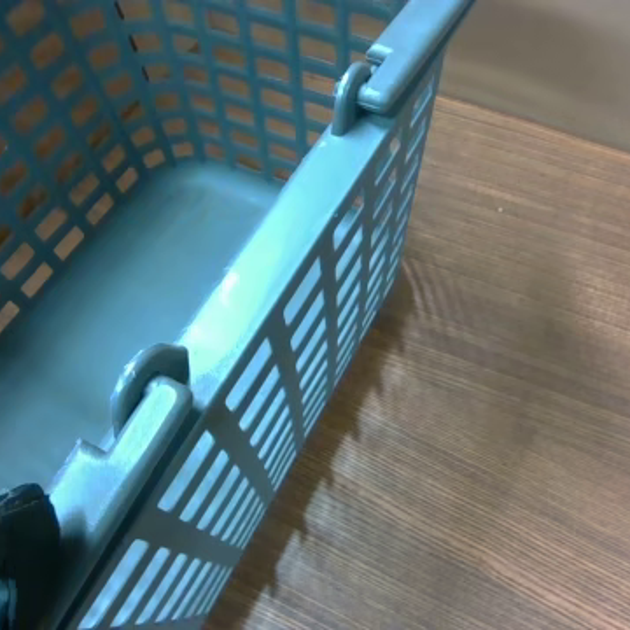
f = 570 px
<question>What distance along the pointing axis separates the jaws from the grey plastic lattice basket @ (14, 123)?</question>
<answer>about 29.8 centimetres</answer>
<question>Which way should I jog the tool to line it up with the grey plastic lattice basket @ (14, 123), left or right?</question>
<answer>left</answer>
